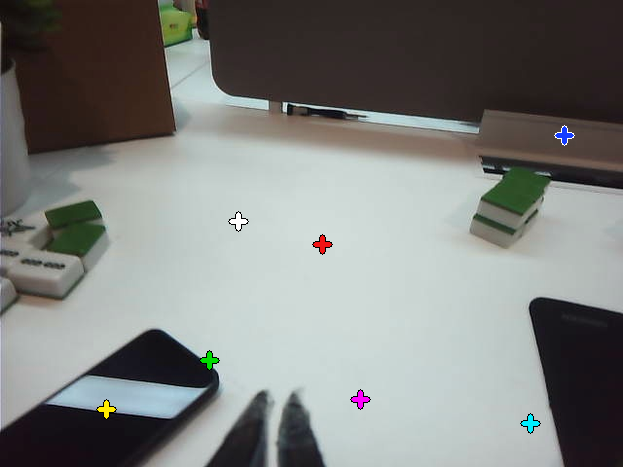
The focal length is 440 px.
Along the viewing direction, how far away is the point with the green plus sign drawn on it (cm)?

32 centimetres.

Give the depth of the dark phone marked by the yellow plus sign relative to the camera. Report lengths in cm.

26 centimetres.

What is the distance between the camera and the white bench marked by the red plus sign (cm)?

44 centimetres.

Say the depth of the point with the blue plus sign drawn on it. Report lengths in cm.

64 centimetres.

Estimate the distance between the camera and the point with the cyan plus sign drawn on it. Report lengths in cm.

29 centimetres.

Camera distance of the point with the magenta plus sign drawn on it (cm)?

30 centimetres.

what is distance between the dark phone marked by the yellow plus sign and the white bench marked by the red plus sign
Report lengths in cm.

24 centimetres.

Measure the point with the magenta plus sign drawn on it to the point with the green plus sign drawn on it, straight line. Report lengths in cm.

11 centimetres.

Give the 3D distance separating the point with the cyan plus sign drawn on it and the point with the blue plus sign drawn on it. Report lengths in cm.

49 centimetres.

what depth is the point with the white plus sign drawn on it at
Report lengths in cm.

47 centimetres.

